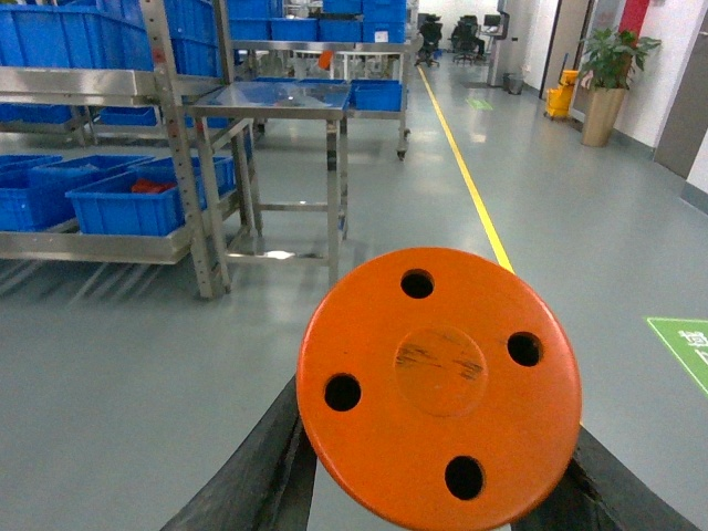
Operator: I'm trying to figure out if the round orange cap at (438,382) or pixel (342,95) is closer to the camera. Which?
Robot: Looking at the round orange cap at (438,382) and pixel (342,95), what sits nearer the lens is the round orange cap at (438,382).
Operator: What depth does the camera see pixel (85,82) at? (in meters)
Robot: Pixel (85,82) sits 1.31 meters from the camera.
Operator: Pixel (194,86) is less than 3 meters from camera, true?
Robot: Yes
Operator: If you stretched a string from pixel (85,82) straight to pixel (438,397), how long would it be? (in meters)
Robot: Taking depth into account, pixel (85,82) and pixel (438,397) are 1.60 meters apart.
Operator: How far are the round orange cap at (438,382) and pixel (84,97) from each other? (in meters)
Robot: The segment joining the round orange cap at (438,382) and pixel (84,97) has a length of 1.62 meters.
Operator: distance from camera to pixel (84,97)? (in meters)
Robot: Judging by eye, pixel (84,97) is 1.33 meters from the camera.
